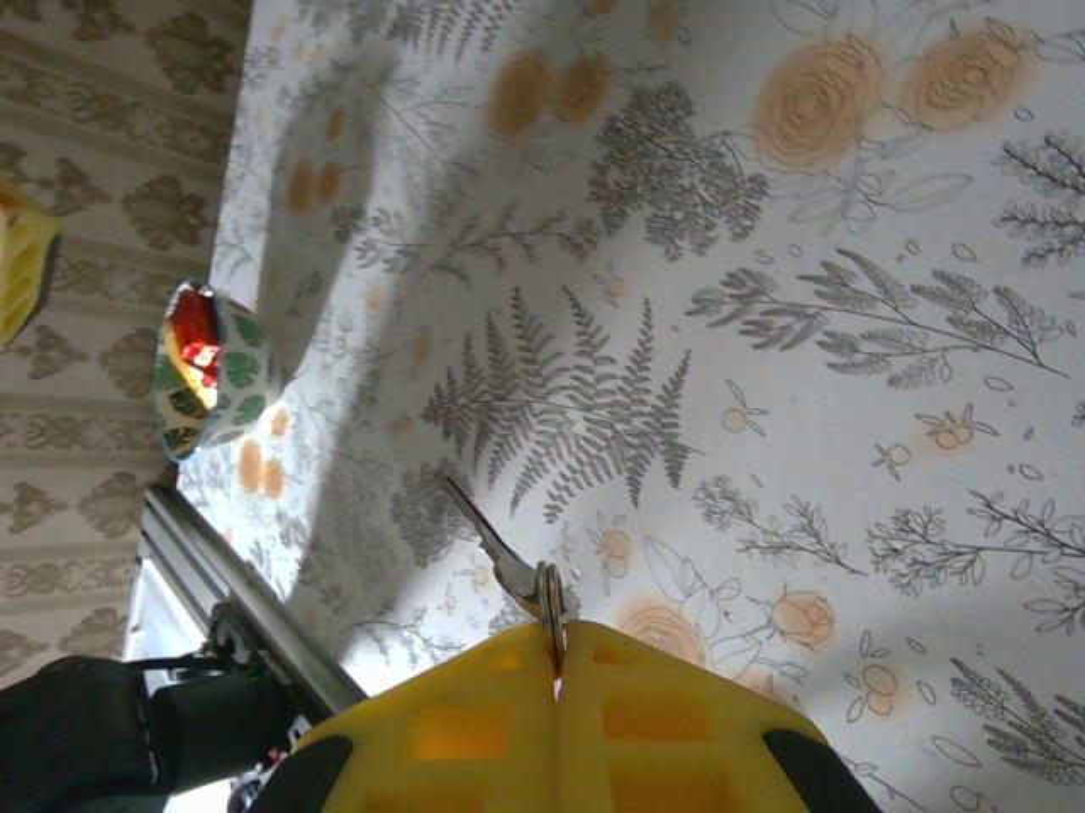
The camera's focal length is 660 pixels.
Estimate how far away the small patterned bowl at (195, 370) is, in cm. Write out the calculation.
True span ~ 11.1 cm
Edges: (181, 284), (232, 438)
Span in the image = sqrt((232 - 181)**2 + (438 - 284)**2) = 162 px
Distance = focal length * true span / span in the image = 660 * 11.1 / 162 = 45.2 cm
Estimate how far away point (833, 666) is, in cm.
19.5
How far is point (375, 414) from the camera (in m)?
0.373
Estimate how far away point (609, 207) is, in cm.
26.5
